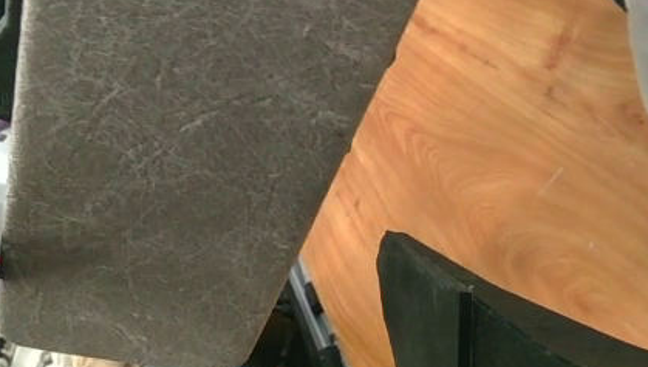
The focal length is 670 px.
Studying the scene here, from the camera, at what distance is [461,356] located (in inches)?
4.25

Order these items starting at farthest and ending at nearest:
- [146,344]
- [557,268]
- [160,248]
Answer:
[557,268] → [146,344] → [160,248]

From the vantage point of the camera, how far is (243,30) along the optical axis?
0.108m

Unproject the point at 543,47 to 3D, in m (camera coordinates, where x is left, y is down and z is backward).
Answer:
(-0.148, -0.094, -0.486)

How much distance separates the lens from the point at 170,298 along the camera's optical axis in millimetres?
145

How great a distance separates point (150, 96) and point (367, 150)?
0.528 m

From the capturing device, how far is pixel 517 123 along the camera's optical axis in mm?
481

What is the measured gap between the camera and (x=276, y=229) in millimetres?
137

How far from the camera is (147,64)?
0.108m

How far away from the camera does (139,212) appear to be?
128 mm

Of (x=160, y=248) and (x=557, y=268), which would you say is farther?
(x=557, y=268)

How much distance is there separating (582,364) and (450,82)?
49.3 cm

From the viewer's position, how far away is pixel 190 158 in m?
0.122

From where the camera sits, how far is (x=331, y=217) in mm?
648

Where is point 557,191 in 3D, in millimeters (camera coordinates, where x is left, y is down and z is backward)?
(-139, 4, -433)

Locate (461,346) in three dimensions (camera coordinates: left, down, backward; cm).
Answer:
(-2.0, 2.5, -10.8)

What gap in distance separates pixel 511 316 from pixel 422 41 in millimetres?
540

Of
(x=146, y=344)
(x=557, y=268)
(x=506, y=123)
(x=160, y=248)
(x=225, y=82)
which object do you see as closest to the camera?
(x=225, y=82)

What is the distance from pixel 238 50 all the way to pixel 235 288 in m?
0.058

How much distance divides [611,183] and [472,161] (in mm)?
117

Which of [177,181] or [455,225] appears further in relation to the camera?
[455,225]

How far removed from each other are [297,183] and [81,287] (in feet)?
0.173

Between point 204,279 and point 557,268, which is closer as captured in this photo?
point 204,279
